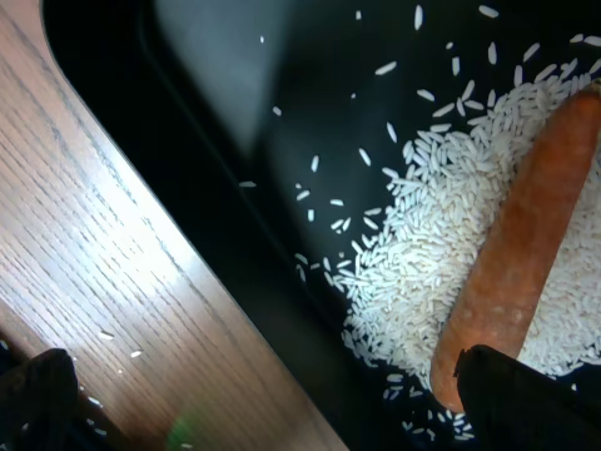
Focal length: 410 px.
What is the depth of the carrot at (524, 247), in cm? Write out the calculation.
Real span ≈ 12.7 cm
Edges: (449, 407), (598, 92)
Apparent span = √((598 - 449)² + (407 - 92)²) = 348 px
Distance = focal length · real span / apparent span = 410 · 12.7 / 348 = 15.0 cm
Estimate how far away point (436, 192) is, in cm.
15.1
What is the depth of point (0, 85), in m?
0.157
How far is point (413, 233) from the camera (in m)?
0.159
